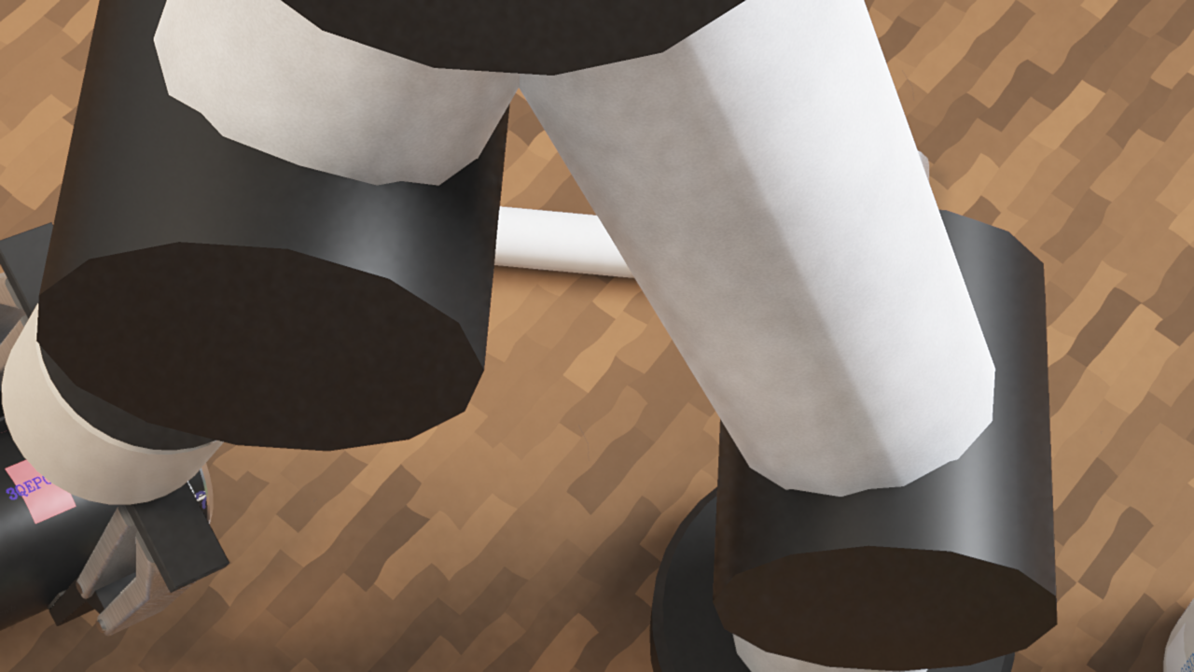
**Could you check if point x=1157, y=621 is closer to the camera than 0.4 m?**
Nope

**Could you check if point x=141, y=110 is closer to the camera than 0.9 m?**
Yep

**Could you check if point x=369, y=193 is closer to the camera than 1.2 m?**
Yep

